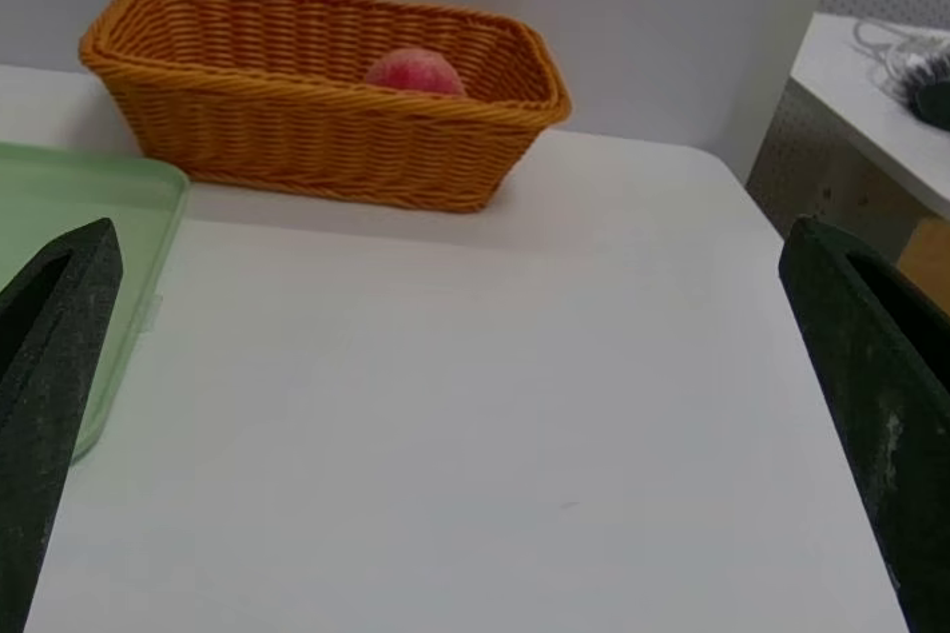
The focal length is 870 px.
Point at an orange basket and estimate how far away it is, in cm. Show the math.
Position in the image: (369, 132)
Endpoints: (85, 64), (555, 123)
Size in pixels = √((555 - 85)² + (123 - 64)²) = 474 px
Actual size ≈ 26.5 cm
Depth = focal length · actual size / size in pixels = 870 · 26.5 / 474 = 48.6 cm
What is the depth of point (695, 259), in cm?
55.0
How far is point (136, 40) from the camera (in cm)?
56.8
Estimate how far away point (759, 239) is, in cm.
58.5
